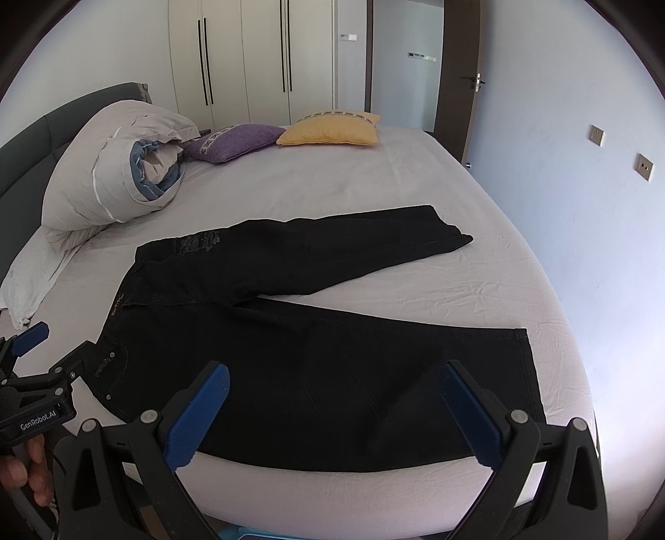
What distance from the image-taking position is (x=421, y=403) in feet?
0.86

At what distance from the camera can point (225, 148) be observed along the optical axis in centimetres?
87.5

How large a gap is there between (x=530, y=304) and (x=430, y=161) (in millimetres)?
701

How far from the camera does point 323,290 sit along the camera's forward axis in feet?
1.29

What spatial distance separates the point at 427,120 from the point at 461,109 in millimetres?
1223

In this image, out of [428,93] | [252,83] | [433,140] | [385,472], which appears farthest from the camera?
[428,93]

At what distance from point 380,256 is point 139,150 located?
694mm

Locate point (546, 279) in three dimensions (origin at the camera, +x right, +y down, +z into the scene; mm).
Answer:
(454, -19, 400)

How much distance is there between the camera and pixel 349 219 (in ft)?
1.66

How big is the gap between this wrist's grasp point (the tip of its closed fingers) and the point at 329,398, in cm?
17.6

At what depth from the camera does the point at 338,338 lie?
33.2 cm

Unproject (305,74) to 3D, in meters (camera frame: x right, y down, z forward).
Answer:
(-0.242, -1.936, 1.694)

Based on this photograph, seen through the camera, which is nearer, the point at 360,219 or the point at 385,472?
the point at 385,472

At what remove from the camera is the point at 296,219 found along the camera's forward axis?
0.52 m

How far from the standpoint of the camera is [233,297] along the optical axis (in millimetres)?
381

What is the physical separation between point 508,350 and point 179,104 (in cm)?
302.9

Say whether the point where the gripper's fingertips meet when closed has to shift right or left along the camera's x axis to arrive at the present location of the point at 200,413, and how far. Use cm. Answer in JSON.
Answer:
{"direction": "left", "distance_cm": 5.0}

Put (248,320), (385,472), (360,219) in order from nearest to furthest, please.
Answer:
(385,472) → (248,320) → (360,219)

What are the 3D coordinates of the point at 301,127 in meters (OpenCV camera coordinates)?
(-0.139, -0.724, 0.979)

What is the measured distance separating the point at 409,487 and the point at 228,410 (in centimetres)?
22.9

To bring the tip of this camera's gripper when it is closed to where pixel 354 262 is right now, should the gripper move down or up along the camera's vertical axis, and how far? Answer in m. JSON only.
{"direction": "up", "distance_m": 0.079}

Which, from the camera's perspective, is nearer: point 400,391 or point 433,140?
point 400,391

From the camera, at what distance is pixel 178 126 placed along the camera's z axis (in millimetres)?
812

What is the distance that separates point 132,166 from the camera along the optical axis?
0.47 metres

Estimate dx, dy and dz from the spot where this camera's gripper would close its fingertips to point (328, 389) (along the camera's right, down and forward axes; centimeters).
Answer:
(-0.5, 8.3, 15.8)

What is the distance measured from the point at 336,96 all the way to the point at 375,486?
8.724 ft

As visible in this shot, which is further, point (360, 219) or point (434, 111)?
point (434, 111)
